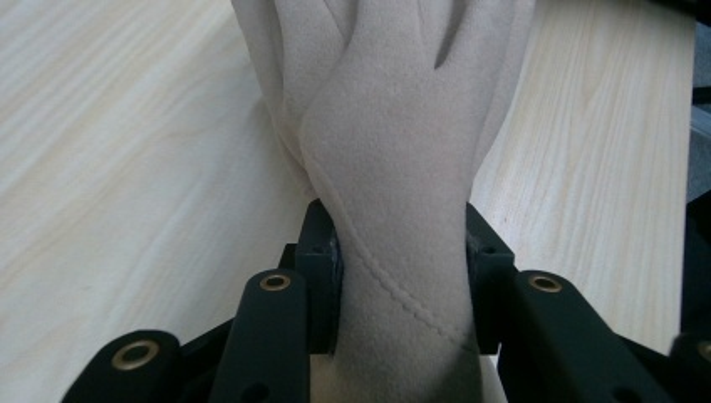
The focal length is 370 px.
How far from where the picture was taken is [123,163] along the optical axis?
15.7 centimetres

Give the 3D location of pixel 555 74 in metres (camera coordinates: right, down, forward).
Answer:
(0.120, -0.076, 0.217)

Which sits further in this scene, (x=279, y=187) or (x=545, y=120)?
(x=545, y=120)

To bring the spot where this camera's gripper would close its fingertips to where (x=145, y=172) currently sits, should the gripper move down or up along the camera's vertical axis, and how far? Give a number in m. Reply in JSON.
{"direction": "up", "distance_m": 0.020}

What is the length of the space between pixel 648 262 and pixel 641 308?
25 mm

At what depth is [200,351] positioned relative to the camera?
0.223 ft

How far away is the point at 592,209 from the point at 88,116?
249 millimetres

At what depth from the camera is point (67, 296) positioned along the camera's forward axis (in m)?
0.136

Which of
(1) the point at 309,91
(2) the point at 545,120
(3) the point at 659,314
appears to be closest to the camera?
(1) the point at 309,91

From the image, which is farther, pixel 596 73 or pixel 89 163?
pixel 596 73

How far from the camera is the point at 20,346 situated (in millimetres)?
128

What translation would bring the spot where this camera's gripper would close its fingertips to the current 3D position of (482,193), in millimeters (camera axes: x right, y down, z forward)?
(53, -11, 68)

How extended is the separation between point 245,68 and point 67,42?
83 millimetres

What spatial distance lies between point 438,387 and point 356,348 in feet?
0.063

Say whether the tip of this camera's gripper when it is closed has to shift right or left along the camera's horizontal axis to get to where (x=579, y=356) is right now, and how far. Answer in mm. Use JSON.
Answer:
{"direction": "right", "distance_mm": 24}

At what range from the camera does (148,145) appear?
161 millimetres

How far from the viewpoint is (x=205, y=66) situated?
0.181 metres

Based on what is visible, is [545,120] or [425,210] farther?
[545,120]

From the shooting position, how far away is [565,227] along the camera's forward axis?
18.2 centimetres

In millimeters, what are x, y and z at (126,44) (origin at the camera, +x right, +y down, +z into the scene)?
(-113, -77, 178)

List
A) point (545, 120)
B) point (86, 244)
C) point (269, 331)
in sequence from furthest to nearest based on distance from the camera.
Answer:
point (545, 120), point (86, 244), point (269, 331)

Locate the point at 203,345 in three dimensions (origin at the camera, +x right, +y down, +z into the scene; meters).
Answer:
(-0.029, 0.027, 0.069)

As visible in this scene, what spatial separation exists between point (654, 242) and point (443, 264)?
17.2 centimetres

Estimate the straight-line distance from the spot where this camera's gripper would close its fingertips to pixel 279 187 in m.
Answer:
0.070

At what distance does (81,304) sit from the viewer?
0.136m

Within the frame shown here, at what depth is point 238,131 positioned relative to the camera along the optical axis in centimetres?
17.2

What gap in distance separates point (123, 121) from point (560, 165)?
0.218 meters
